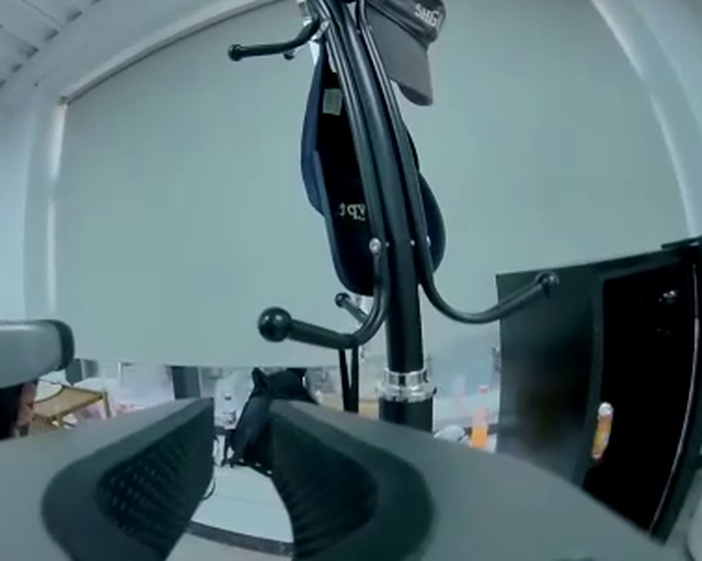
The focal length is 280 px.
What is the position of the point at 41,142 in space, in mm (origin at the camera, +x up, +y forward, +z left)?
(887, 912, 1817)

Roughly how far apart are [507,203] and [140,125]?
172.2 centimetres

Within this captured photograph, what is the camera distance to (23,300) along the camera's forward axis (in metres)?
0.839

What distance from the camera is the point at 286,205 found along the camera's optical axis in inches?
41.99

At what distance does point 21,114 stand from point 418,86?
2.414 metres

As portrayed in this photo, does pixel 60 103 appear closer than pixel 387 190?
No

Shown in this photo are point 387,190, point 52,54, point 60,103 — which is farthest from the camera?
point 60,103

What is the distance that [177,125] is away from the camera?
1050 mm

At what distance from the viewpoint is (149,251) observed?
1.058 metres

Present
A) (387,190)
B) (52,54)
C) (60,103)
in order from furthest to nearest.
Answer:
1. (60,103)
2. (52,54)
3. (387,190)

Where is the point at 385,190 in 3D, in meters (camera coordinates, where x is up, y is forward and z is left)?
(0.074, 0.236, -0.031)

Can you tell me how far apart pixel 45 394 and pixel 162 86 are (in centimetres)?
163.0

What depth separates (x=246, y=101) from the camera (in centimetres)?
105.5

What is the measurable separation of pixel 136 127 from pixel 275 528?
191.9cm

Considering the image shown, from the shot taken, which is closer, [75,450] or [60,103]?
[75,450]

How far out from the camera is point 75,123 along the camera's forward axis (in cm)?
104.2

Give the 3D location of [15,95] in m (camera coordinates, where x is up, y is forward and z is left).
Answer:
(1.351, 0.784, 2.188)

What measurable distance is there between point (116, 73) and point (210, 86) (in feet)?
2.553

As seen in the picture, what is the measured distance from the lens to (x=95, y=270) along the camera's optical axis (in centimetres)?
105.2

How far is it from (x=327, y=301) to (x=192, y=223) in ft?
2.206

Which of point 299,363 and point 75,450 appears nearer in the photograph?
point 75,450

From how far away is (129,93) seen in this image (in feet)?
3.418

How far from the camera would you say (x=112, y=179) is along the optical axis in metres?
1.048
